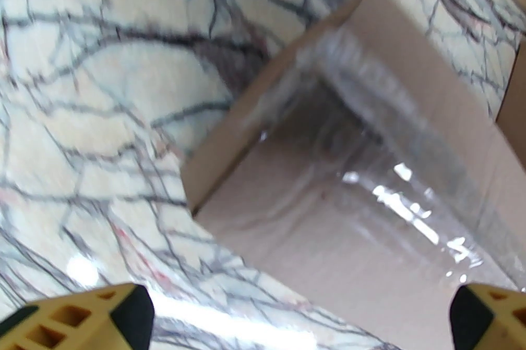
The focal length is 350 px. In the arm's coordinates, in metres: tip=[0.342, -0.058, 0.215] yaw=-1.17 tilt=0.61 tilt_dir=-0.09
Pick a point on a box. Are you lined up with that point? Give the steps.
Box: pixel (311, 194)
Where the gripper would land if lowered vertically: (255, 263)
Gap right in the picture ≈ 0.019 m
Gap up in the picture ≈ 0.027 m
Picture right, in the arm's axes = (cos(yaw), sin(yaw)) = (cos(-1.17), sin(-1.17)) = (0.390, -0.921)
Picture up, in the arm's axes = (-sin(yaw), cos(yaw)) = (0.921, 0.390)
Move = gap right × picture right + gap up × picture up = 0.019 × (0.390, -0.921) + 0.027 × (0.921, 0.390) = (0.032, -0.007) m
Target = tip + move = (0.342, -0.058) + (0.032, -0.007) = (0.374, -0.065) m
Length of the move = √(0.032² + (-0.007)²) = 0.033 m
Lined up (within 0.02 m)? 0.033 ≥ 0.02, so no
